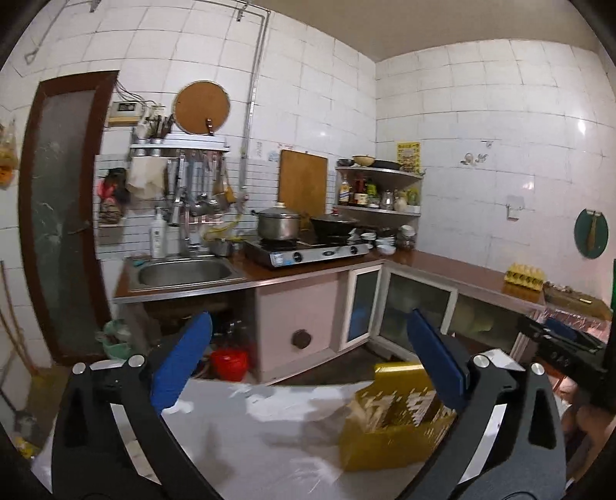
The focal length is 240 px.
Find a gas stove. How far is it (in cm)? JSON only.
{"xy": [272, 255], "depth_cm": 111.2}
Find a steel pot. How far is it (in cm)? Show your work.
Position in the image: (279, 223)
Endpoints: (258, 221), (299, 221)
Size in pixels = 299 − 258 = 41 px
Real size ≈ 22.6 cm
Distance = focal length × real size / size in pixels = 240 × 22.6 / 41 = 132.3 cm
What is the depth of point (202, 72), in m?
1.104
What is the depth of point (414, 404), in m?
0.277
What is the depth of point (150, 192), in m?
1.017
